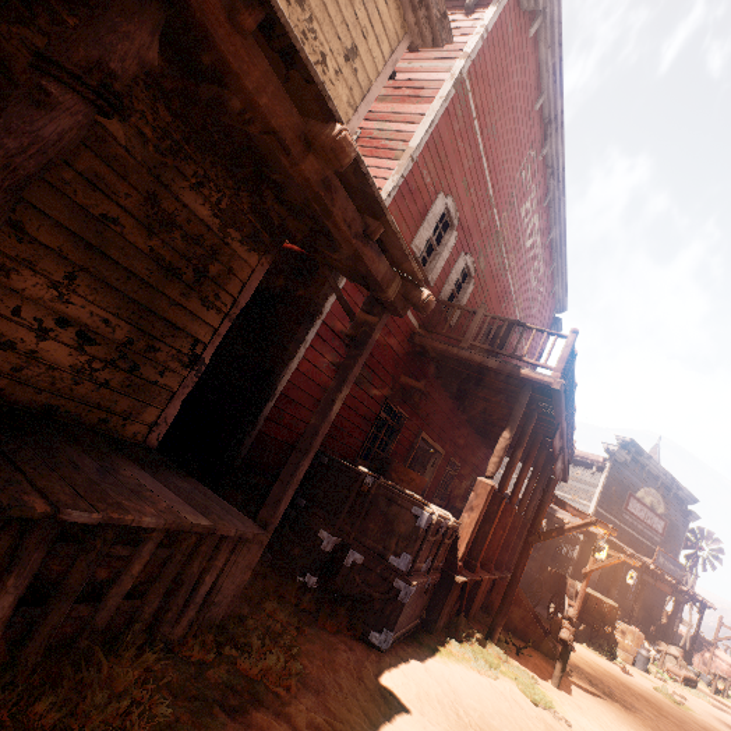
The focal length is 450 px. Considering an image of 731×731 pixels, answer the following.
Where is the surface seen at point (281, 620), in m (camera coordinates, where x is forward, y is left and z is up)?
(5.13, 0.92, -2.82)

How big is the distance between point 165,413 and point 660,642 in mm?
25510

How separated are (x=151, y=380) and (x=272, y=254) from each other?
205 cm

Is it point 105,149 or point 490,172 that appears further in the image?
point 490,172

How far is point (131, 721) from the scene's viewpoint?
2.66m

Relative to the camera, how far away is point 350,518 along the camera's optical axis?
254 inches

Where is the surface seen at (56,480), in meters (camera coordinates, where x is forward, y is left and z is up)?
(2.87, 1.87, -0.69)

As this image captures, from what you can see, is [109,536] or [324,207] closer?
[109,536]

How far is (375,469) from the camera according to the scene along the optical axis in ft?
31.0

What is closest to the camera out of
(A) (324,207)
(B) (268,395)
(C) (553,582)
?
(A) (324,207)

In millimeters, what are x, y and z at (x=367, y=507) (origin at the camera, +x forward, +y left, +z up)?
(6418, -50, -1995)

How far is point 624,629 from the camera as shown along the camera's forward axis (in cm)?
1630

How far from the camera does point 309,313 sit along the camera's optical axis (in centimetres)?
698

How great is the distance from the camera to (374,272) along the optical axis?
3.96 meters

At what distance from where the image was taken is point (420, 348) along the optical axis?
10.2 meters

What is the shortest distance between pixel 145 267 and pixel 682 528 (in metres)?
31.8

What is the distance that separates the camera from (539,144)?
12273 millimetres

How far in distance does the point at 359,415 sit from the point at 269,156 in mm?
5638

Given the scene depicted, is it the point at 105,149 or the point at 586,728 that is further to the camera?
the point at 586,728

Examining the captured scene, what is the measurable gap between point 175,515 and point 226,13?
3099mm

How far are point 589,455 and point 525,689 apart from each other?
1929 cm

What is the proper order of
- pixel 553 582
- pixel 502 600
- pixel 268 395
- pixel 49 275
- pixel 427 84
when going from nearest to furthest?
pixel 49 275, pixel 268 395, pixel 427 84, pixel 502 600, pixel 553 582

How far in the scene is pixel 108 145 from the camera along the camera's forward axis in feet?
12.7
